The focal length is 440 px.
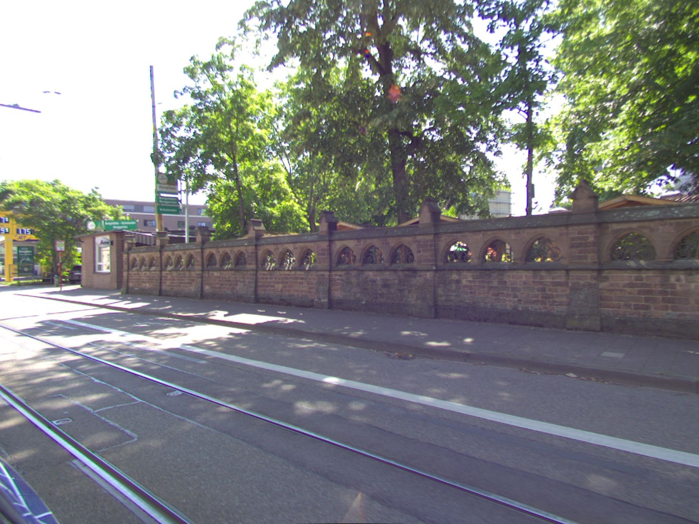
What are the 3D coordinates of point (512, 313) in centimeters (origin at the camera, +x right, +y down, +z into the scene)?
(345, 106, 917)

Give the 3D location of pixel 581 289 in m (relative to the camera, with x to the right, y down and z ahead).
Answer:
(4.43, 0.51, 8.29)

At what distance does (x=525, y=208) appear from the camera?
11484 mm

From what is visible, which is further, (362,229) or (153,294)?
(153,294)

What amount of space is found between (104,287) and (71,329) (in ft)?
57.8

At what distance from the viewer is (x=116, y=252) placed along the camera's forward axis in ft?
84.3

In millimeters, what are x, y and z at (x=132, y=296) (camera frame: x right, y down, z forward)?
(-10472, 1632, 21132)

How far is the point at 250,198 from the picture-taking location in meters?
21.6

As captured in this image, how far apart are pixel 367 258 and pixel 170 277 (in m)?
10.8

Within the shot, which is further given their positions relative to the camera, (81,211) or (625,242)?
(81,211)

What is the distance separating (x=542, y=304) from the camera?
28.9 feet

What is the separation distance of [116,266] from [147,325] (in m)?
15.9

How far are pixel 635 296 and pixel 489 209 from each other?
38.9 feet

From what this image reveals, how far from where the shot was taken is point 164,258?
64.0ft

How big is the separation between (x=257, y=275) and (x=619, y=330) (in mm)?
10765

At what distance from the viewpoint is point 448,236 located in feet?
33.6

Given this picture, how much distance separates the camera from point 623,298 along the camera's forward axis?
7.88m

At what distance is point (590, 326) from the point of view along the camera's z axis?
8.07 m

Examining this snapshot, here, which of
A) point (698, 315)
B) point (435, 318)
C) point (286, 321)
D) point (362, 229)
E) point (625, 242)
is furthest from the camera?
point (362, 229)

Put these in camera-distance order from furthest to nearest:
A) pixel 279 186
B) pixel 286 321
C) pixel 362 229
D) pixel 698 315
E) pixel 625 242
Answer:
pixel 279 186 > pixel 362 229 > pixel 286 321 > pixel 625 242 > pixel 698 315

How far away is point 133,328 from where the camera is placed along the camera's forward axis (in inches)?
446

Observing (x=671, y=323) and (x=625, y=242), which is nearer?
(x=671, y=323)

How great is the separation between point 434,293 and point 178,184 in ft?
44.9
